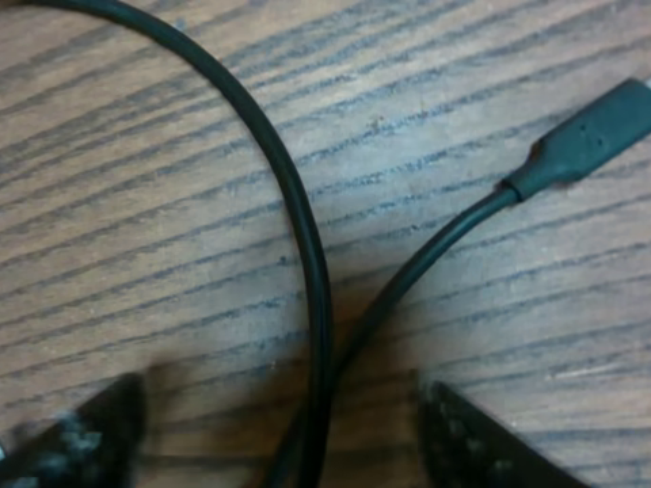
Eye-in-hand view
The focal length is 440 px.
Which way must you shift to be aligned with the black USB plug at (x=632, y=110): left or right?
The black USB plug at (x=632, y=110)? right.
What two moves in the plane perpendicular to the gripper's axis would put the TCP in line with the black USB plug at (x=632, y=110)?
Move 7.4 cm to the right and 5.7 cm up.
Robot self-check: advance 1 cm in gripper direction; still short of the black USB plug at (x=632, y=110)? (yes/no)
Yes.
